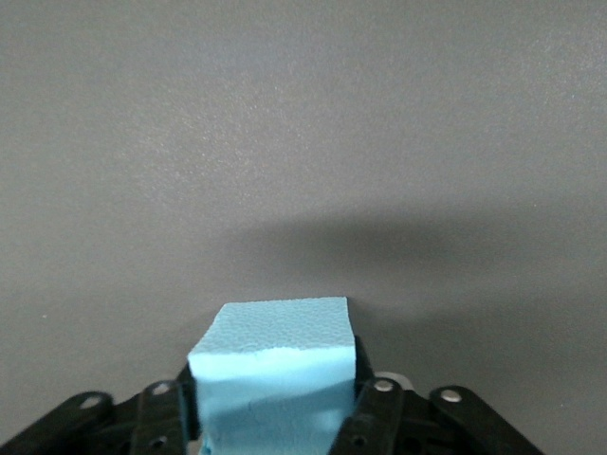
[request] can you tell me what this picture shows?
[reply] a black gripper is holding a light blue foam-like block above a plain grey surface.
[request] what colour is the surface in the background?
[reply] it's a plain grey.
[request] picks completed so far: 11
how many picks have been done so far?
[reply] 11 picks have been done so far.
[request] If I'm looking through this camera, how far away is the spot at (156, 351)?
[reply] 17.7 centimetres
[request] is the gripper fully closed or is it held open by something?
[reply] it's held partly open, with something between its fingers.
